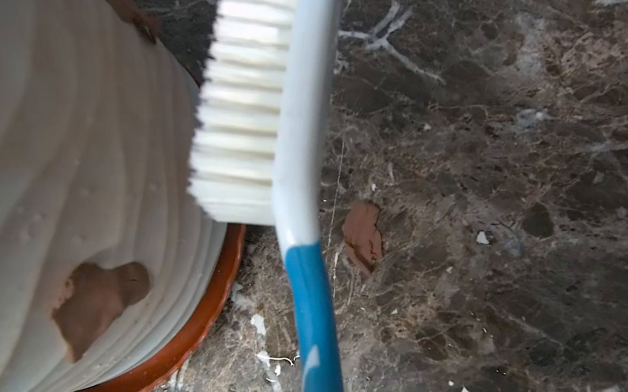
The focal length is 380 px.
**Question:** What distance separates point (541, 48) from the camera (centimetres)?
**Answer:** 22.4 centimetres

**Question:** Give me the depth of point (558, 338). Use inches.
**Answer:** 7.4 inches

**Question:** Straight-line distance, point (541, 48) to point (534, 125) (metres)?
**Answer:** 0.041 metres

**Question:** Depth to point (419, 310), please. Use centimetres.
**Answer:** 20.6 centimetres

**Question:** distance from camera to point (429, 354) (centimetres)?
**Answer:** 20.0 centimetres

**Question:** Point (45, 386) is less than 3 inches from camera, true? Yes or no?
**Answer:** No

